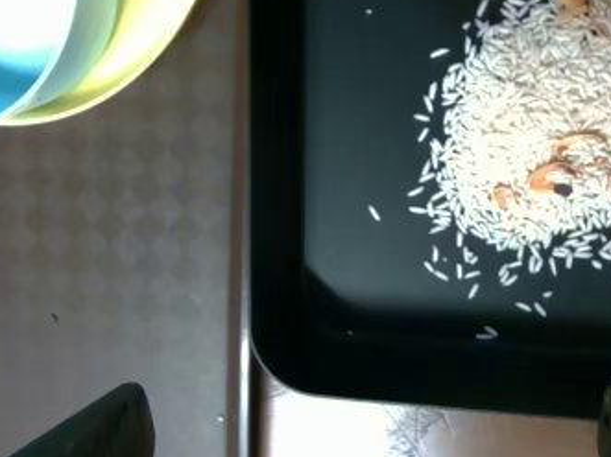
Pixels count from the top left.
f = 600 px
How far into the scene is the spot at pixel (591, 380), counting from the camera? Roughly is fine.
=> 22 centimeters.
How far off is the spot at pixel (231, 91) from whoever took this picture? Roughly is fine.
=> 25 centimeters.
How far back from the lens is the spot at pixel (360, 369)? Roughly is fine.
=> 24 centimeters.
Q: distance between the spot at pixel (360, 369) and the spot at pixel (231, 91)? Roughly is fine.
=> 12 centimeters.
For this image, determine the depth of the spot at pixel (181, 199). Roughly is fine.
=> 26 centimeters.
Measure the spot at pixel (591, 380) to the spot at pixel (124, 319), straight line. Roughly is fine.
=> 20 centimeters.
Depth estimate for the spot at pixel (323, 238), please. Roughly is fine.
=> 25 centimeters.
